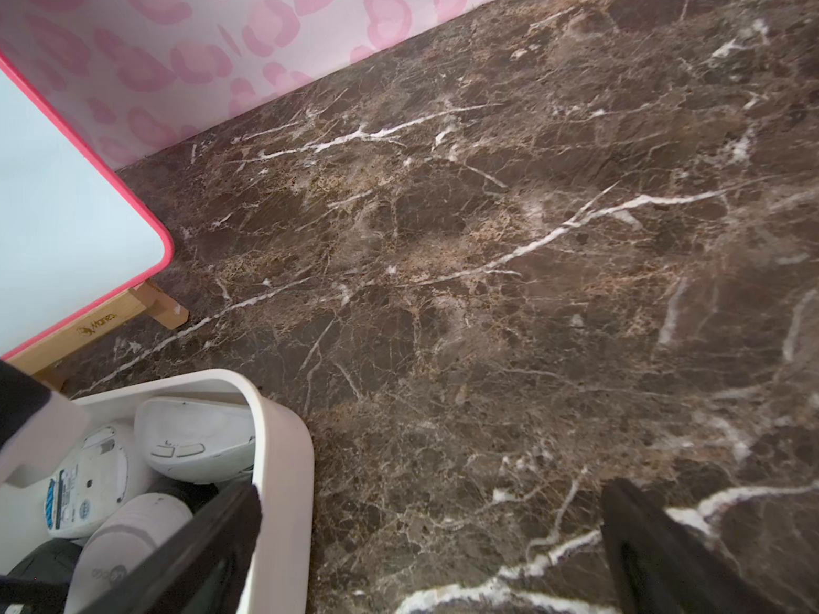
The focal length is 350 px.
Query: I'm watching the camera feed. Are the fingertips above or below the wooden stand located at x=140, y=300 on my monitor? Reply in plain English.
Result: In the picture, the fingertips are below the wooden stand located at x=140, y=300.
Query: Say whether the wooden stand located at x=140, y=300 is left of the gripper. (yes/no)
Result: Yes.
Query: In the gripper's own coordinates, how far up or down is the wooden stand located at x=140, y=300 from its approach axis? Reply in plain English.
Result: You'd move 3.9 centimeters down.
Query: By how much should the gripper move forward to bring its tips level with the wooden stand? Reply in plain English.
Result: About 19.0 centimeters along the axis.
